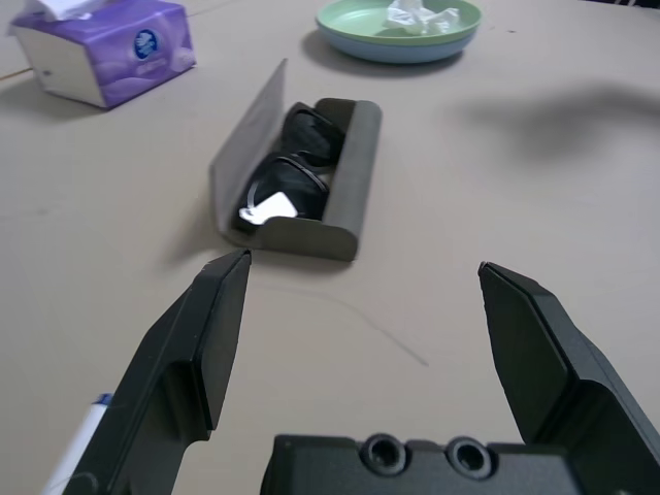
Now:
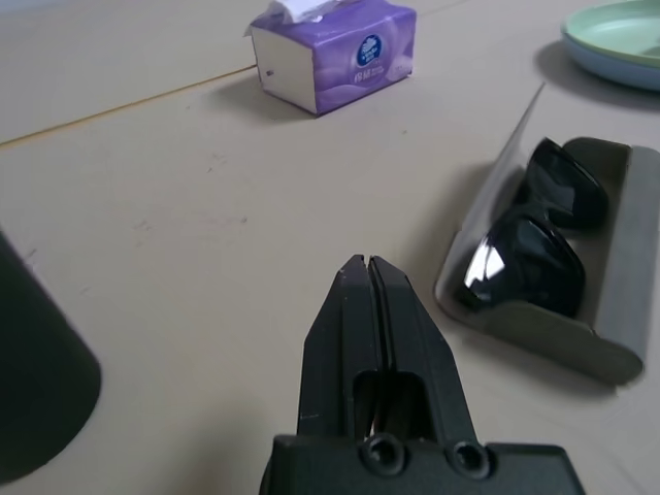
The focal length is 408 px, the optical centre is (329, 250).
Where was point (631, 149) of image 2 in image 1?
[356, 102]
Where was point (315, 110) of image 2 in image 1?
[103, 105]
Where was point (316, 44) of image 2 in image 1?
[86, 41]
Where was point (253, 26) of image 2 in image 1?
[14, 25]
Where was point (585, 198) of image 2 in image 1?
[330, 143]
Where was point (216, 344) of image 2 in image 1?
[30, 315]
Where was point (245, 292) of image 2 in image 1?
[55, 268]
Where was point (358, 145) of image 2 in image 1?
[151, 130]
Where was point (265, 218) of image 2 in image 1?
[66, 204]
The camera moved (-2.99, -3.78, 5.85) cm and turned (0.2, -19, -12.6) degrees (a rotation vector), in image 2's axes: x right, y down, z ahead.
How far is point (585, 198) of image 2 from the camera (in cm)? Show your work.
Match in image 1: (330, 143)
Lens distortion: small
Corrected for the turn = (330, 143) rotated by (-0.2, 19, 12.6) degrees = (495, 156)
Disparity in x = 495 - 585 = -90 px
Pixels from centre = 495 - 329 = 166 px
Depth = (focal length × move right - pixels from centre × move ahead) / disparity = (408 × (-2.99) - 166 × 5.85) / (-90) = (-1219.92 - 971.1) / (-90) = -2191.02 / (-90) = 24.3 cm
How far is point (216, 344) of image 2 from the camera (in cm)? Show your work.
Match in image 1: (30, 315)
Lens distortion: small
Corrected for the turn = (30, 315) rotated by (-0.2, 19, 12.6) degrees = (196, 263)
Disparity in y = 263 - 344 = -81 px
Pixels from centre = 263 - 250 = 13 px
Depth = (focal length × move down - pixels from centre × move ahead) / disparity = (408 × (-3.78) - 13 × 5.85) / (-81) = (-1542.24 - 76.05) / (-81) = -1618.29 / (-81) = 20.0 cm
